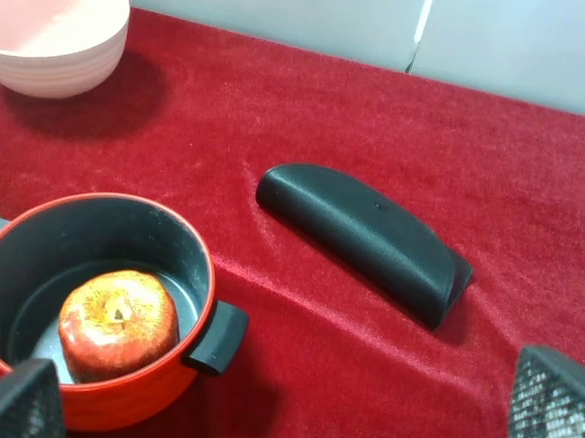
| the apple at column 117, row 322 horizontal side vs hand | left |
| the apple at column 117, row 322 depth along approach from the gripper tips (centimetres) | 20.6 |
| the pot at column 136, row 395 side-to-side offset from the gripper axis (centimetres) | left by 7.6 |
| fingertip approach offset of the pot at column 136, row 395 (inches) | 7.4 |
